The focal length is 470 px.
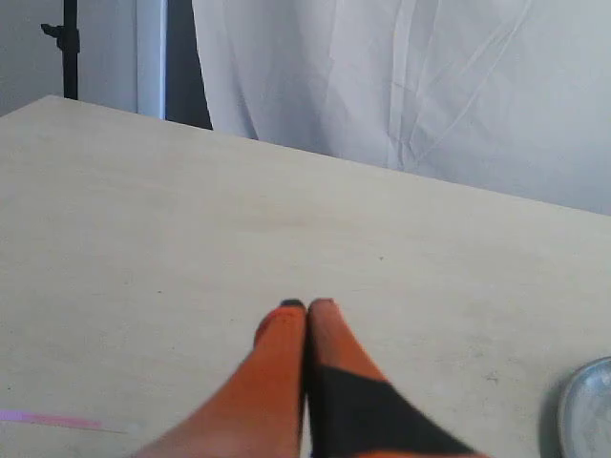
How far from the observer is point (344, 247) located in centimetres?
46.7

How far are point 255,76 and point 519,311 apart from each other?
0.539m

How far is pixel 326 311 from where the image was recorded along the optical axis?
0.108 meters

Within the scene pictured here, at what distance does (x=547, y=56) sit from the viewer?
0.681 m

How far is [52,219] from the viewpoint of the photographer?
1.367ft

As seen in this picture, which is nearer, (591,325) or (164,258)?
(164,258)

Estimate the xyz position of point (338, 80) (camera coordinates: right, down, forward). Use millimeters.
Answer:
(53, -199, 738)

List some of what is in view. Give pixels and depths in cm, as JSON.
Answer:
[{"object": "dark stand", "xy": [68, 47], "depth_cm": 69.7}]

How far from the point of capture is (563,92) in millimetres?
700

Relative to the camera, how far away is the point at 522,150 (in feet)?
2.468

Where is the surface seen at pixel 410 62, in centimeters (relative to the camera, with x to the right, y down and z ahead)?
(16.0, -22.0, 71.5)

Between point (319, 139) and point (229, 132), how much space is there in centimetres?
15.9

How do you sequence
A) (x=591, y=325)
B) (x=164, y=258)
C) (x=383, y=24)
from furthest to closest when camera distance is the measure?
(x=383, y=24)
(x=591, y=325)
(x=164, y=258)

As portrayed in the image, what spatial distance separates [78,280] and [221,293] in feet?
0.354

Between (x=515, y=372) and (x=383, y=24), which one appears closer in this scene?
(x=515, y=372)

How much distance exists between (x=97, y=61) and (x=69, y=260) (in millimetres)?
625

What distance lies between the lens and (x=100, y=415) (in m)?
0.274

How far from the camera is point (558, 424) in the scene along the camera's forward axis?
0.327 meters
